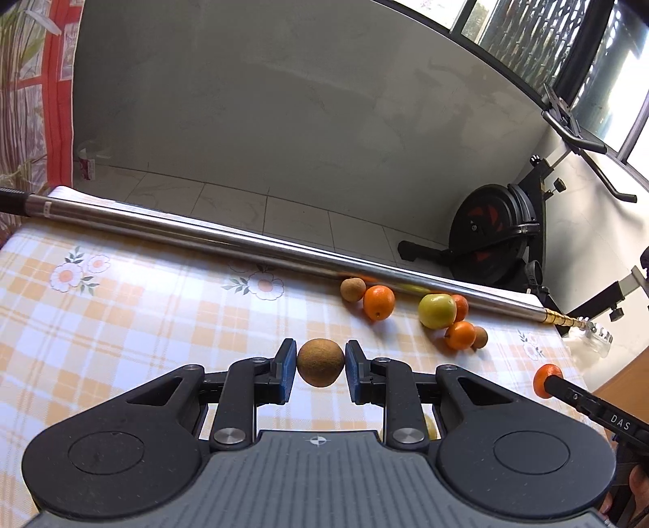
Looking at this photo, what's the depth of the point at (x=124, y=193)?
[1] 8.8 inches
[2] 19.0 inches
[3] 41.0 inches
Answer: [3]
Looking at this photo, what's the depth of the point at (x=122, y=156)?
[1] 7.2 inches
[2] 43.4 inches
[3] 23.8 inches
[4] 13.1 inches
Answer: [2]
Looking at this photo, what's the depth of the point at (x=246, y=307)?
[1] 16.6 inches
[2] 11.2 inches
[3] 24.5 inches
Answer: [2]
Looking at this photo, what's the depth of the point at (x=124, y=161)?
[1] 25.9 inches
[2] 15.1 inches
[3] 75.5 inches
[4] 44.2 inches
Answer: [4]
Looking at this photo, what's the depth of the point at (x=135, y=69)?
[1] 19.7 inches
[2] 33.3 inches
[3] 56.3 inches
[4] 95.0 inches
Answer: [2]
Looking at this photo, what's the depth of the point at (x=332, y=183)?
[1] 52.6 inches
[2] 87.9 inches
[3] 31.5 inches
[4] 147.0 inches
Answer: [1]
